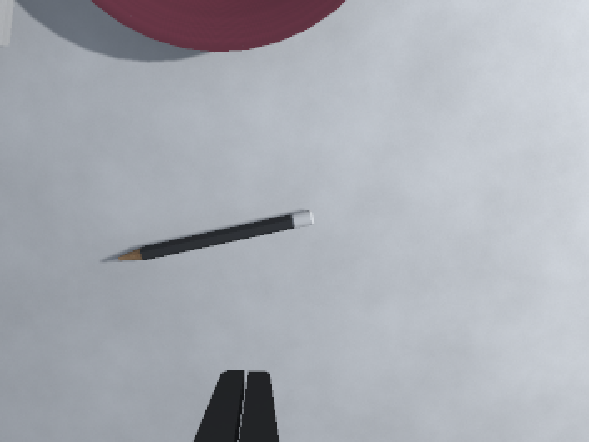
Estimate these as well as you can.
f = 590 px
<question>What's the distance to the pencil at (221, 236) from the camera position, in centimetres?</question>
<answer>33.6 centimetres</answer>
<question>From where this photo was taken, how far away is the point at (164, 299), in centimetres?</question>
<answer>35.6 centimetres</answer>
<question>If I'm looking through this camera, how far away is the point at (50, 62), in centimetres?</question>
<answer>31.6 centimetres</answer>
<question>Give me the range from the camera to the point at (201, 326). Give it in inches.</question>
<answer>14.2 inches</answer>
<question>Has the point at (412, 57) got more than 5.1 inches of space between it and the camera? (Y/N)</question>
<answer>Y</answer>
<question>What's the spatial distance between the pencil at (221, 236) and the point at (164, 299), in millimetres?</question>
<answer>56 millimetres</answer>
